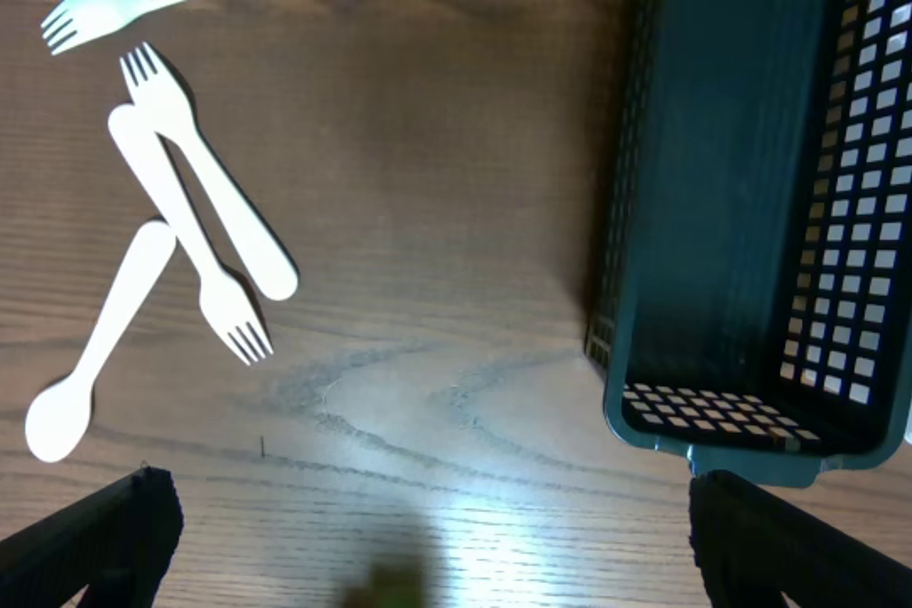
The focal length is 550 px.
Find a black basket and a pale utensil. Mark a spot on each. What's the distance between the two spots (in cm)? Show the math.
Black basket: pixel (791, 120), depth ~ 30.0 cm
Pale utensil: pixel (59, 412), depth ~ 32.2 cm
Difference across the image ~ 45.1 cm
Depth difference = 32.2 - 30.0 = 2.2 cm
Distance = sqrt(difference across the image**2 + depth difference**2) = sqrt(45.1**2 + 2.2**2) = 45.2 cm
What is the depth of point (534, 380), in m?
0.319
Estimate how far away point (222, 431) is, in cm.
32.3
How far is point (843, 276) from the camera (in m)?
0.263
